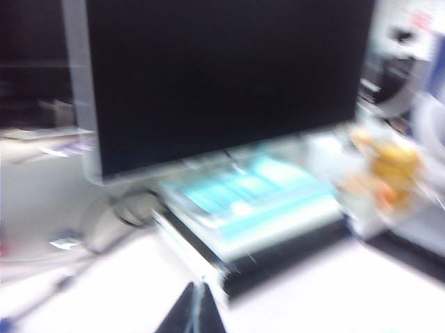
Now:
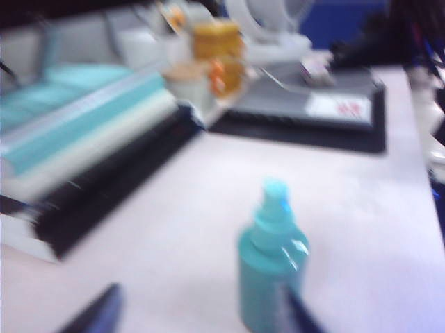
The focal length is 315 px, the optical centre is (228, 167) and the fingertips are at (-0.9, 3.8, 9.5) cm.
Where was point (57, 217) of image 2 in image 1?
[237, 278]
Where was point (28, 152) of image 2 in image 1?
[233, 228]
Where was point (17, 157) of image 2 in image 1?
[226, 230]
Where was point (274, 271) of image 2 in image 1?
out of view
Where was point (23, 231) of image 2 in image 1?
[216, 280]
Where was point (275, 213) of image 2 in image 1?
out of view
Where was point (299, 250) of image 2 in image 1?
out of view
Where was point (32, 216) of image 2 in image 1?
[224, 273]
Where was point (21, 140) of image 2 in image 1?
[231, 218]
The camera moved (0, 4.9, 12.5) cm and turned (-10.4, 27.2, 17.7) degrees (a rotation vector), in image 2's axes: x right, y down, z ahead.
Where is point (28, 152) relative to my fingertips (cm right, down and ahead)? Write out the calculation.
Same point in image 1: (233, 228)
Lens distortion: small
Corrected for the turn = (233, 228) rotated by (10.4, -27.2, -17.7) degrees = (88, 193)
Parallax in x = 88 - 28 = 60 px
Pixels from centre = 88 - 228 = -140 px
Depth = (focal length * move right - pixels from centre * move ahead) / parallax = (315 * 0 - (-140) * 12.5) / 60 = (0 - (-1750)) / 60 = 1750 / 60 = 29.2 cm
Right of the camera = (x - centre x) * depth / focal length = (28 - 228) * 29.2 / 315 = -18.5 cm
Down from the camera = (y - centre y) * depth / focal length = (152 - 167) * 29.2 / 315 = -1.4 cm
From the fingertips = (right, down, depth) - fingertips = (-18.5, -1.4, 29.2) - (-0.9, 3.8, 9.5) = (-17.6, -5.2, 19.7) cm
Between the fingers? no
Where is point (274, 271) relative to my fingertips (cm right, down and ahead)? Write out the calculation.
Same point in image 1: out of view, so can't triangulate
Depth by eye: about 19.1 cm
Right of the camera = (x - centre x) * depth / focal length = (274 - 228) * 19.1 / 315 = 2.8 cm
Down from the camera = (y - centre y) * depth / focal length = (271 - 167) * 19.1 / 315 = 6.3 cm
From the fingertips = (right, down, depth) - fingertips = (2.8, 6.3, 19.1) - (-0.9, 3.8, 9.5) = (3.7, 2.5, 9.6) cm
Between the fingers? no
